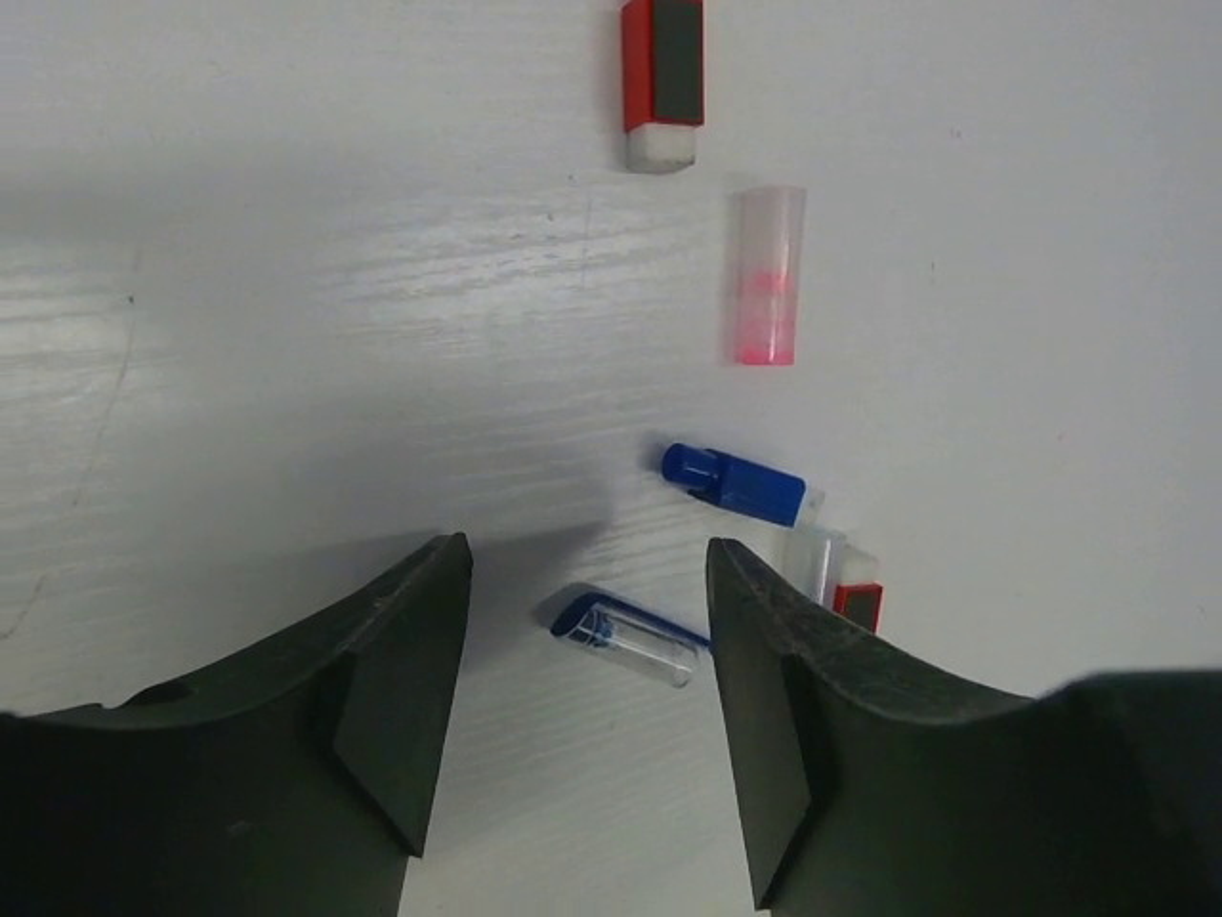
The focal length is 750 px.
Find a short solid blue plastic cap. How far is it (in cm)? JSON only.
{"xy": [730, 484], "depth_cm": 16.4}
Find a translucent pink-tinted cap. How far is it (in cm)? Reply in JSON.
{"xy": [764, 274], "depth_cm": 16.5}
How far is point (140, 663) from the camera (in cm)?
13.0
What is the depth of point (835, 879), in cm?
7.3
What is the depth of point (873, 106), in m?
0.18
